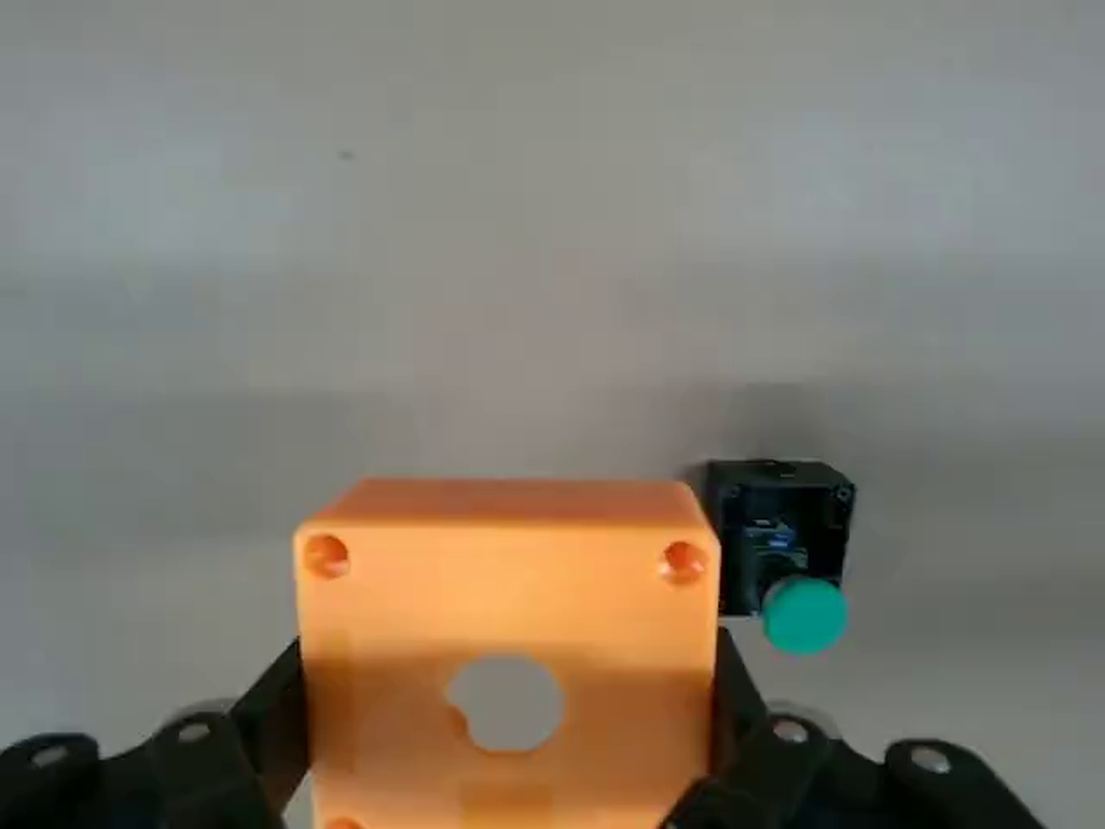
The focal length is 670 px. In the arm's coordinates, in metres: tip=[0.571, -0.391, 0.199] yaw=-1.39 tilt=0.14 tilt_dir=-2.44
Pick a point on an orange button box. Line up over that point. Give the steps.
Orange button box: at (508, 596)
Going straight down, the gripper lands at: (520, 641)
Error right in the picture ≈ -0.001 m
Error up in the picture ≈ 0.028 m
Picture right, in the arm's axes = (cos(yaw), sin(yaw)) = (cos(-1.39), sin(-1.39)) = (0.180, -0.984)
Picture up, in the arm's axes = (-sin(yaw), cos(yaw)) = (0.984, 0.180)
Move = error right × picture right + error up × picture up = -0.001 × (0.180, -0.984) + 0.028 × (0.984, 0.180) = (0.027, 0.006) m
New position = tip + move = (0.571, -0.391) + (0.027, 0.006) = (0.598, -0.385) m
Length of the move = √(0.027² + 0.006²) = 0.028 m
Already lined up (within 0.02 m)? 0.028 ≥ 0.02, so no
